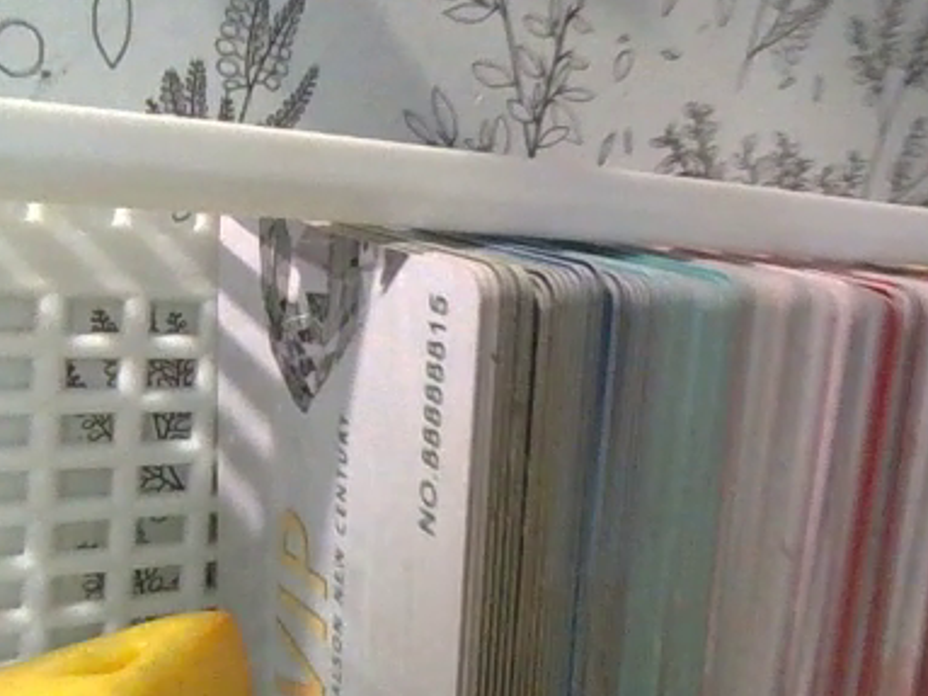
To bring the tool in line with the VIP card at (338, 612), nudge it left.
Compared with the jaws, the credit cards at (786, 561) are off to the right.
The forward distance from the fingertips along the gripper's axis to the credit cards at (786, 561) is 2 centimeters.
